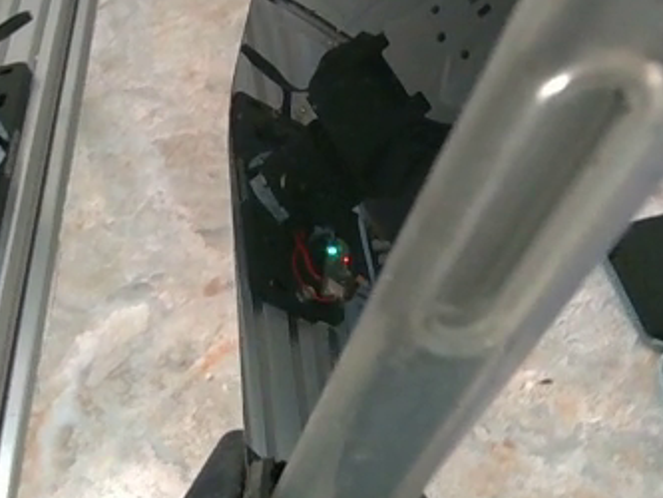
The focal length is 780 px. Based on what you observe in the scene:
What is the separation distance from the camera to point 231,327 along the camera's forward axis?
1.330ft

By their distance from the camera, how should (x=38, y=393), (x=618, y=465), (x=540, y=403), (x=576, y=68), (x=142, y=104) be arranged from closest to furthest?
(x=576, y=68) < (x=618, y=465) < (x=540, y=403) < (x=38, y=393) < (x=142, y=104)

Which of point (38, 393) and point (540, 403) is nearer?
point (540, 403)

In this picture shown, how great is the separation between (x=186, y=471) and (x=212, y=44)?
0.320 metres

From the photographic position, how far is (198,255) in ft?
1.437

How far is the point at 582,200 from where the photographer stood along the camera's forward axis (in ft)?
0.159

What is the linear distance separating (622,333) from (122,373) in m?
0.243

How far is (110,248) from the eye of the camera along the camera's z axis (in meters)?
0.453

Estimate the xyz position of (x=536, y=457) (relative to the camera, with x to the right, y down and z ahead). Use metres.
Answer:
(0.086, 0.087, 0.339)

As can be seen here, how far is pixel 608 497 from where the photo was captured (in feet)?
1.066

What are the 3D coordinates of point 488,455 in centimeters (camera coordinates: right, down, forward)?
(6.6, 8.7, 34.3)

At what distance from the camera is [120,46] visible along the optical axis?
1.897 feet

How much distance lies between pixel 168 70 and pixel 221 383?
262 millimetres

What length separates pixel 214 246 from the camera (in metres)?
0.440

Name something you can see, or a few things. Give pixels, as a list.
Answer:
- screen (441, 6)

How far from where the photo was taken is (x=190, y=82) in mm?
537

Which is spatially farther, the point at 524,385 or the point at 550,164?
the point at 524,385

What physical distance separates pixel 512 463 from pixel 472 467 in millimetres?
17
